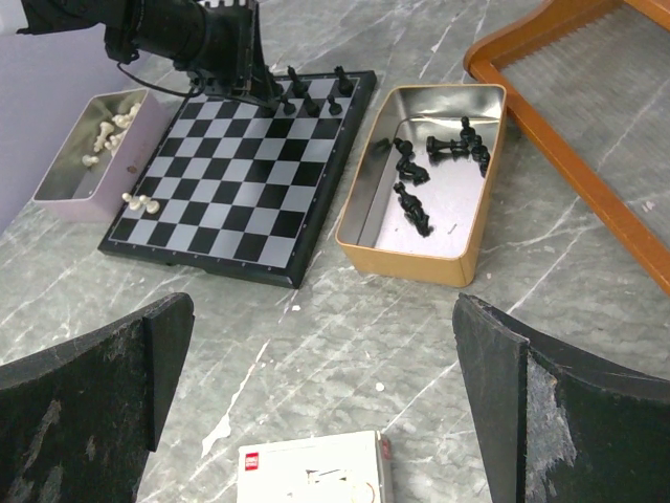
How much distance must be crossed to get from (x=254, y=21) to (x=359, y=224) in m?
0.25

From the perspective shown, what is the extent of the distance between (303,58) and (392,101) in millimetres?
224

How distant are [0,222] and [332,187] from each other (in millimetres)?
545

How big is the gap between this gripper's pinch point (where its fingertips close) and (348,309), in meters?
0.27

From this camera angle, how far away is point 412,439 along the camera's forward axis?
0.34 m

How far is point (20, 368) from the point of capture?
0.09 meters

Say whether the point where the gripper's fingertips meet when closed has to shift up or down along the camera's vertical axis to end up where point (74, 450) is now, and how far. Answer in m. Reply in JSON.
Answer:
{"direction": "down", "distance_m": 0.019}

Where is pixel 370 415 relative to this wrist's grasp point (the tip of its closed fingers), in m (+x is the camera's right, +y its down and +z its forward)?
(0.033, 0.113, 0.215)

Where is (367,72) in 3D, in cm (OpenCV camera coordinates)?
(4.0, -21.4, 54.3)

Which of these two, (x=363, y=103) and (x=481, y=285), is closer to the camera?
(x=481, y=285)

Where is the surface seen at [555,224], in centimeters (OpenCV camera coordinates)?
(19.0, -2.3, 38.8)

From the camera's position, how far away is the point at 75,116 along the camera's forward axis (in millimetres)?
728

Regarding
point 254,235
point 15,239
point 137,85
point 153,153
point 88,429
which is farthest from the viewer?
point 137,85

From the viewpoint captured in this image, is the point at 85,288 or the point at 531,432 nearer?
the point at 531,432

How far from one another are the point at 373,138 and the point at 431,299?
16.7cm

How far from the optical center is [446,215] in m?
0.43

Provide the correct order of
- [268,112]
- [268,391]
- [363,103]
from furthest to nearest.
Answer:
1. [268,112]
2. [363,103]
3. [268,391]

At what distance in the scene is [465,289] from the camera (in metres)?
0.39

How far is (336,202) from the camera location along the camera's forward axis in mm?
483

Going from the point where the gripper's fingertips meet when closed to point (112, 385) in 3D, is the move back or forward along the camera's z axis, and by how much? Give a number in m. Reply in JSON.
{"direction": "back", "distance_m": 0.050}

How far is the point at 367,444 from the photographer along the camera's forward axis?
320 millimetres

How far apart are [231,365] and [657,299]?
0.36 metres

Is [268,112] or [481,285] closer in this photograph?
[481,285]

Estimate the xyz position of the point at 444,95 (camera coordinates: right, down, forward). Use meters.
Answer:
(0.109, -0.155, 0.451)

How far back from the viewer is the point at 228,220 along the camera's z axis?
499 mm

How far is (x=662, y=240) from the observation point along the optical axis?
1.153ft

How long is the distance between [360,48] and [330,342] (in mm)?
397
